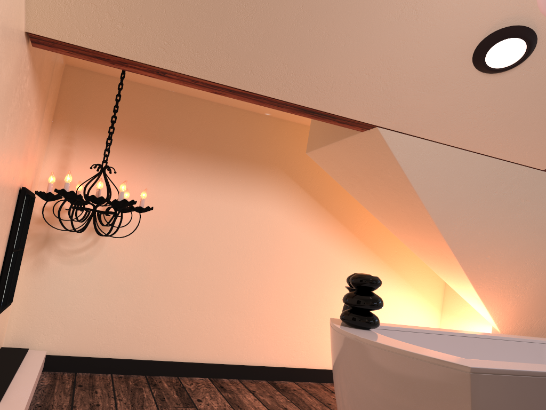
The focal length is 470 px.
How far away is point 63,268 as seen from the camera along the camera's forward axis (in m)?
2.96

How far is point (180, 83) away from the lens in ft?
6.64

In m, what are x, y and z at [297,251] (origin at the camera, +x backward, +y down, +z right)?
(-3.53, 0.21, 0.18)

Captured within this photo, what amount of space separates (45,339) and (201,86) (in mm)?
1933

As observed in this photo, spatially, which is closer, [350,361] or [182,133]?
[350,361]

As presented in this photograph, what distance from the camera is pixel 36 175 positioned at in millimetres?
2781

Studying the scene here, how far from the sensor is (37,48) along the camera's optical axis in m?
2.02

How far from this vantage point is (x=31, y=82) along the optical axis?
204 centimetres

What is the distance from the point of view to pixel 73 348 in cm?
299

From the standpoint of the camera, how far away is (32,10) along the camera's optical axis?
1.66 meters

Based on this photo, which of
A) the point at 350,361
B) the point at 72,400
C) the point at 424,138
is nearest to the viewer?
the point at 350,361

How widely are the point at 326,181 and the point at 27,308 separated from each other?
222 cm

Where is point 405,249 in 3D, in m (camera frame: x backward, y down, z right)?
(-3.88, 0.21, 1.09)

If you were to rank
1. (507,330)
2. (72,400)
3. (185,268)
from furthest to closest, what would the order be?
(507,330)
(185,268)
(72,400)

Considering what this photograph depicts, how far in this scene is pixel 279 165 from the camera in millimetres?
3506

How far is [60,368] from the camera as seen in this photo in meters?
2.94

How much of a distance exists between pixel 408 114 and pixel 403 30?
0.46m

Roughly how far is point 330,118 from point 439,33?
0.59 m

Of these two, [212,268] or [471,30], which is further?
[212,268]

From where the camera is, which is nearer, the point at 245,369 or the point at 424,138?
the point at 424,138

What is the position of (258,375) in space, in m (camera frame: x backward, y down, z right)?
(-3.41, 1.09, -0.10)

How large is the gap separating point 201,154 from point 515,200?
201 centimetres

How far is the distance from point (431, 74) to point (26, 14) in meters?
1.58
